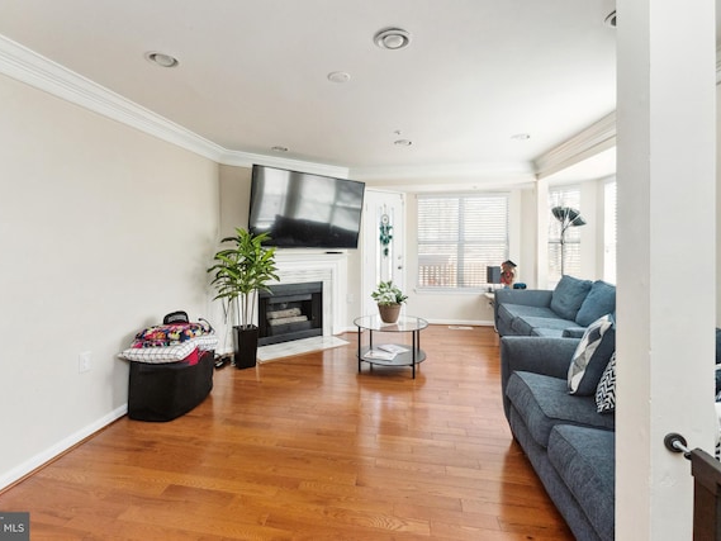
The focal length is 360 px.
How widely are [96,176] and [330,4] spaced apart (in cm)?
194

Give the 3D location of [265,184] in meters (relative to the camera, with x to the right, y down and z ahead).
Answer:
(-1.06, -0.96, 3.99)

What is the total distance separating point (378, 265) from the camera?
5659 mm

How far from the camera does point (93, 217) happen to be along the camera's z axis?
2.40 m

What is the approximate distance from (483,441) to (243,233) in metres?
2.88

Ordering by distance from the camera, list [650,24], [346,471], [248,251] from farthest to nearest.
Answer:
[248,251] > [346,471] > [650,24]

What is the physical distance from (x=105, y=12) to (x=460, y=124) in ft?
8.73

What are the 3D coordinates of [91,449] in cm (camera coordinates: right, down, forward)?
(-171, 114, 224)

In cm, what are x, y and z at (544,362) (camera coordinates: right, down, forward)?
(115, 58, 233)

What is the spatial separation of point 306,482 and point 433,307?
171 inches

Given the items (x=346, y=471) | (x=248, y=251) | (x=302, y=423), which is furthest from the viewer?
(x=248, y=251)

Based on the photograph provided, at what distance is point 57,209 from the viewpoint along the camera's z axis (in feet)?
7.08

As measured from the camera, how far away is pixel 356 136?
3.59 meters

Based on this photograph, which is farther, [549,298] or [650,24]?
[549,298]

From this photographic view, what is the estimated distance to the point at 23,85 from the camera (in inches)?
77.1

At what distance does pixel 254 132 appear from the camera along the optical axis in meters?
3.43

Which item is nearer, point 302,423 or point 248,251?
point 302,423

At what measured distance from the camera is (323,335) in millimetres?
5054

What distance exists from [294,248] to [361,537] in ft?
11.3

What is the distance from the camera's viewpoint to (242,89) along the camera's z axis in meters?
2.50

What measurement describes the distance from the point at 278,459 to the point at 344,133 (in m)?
2.82

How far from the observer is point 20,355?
6.40 feet

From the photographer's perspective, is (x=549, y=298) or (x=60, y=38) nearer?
(x=60, y=38)
